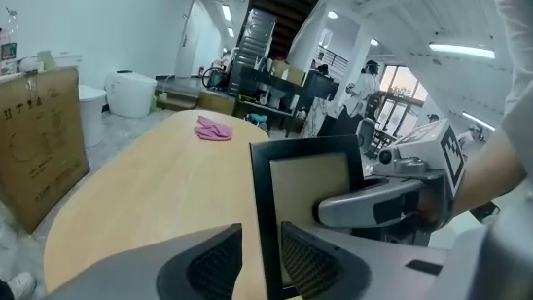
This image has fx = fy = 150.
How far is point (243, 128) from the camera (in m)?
0.764
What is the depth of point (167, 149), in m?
0.396
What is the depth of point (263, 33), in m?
2.147
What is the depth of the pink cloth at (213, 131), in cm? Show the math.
Physical size ≈ 15.6 cm
Edges: (196, 126), (232, 137)
Size in the image = √((232 - 196)² + (137 - 126)²) = 38 px
Distance from the camera = focal length × physical size / size in the image = 150 × 15.6 / 38 = 61.6 cm
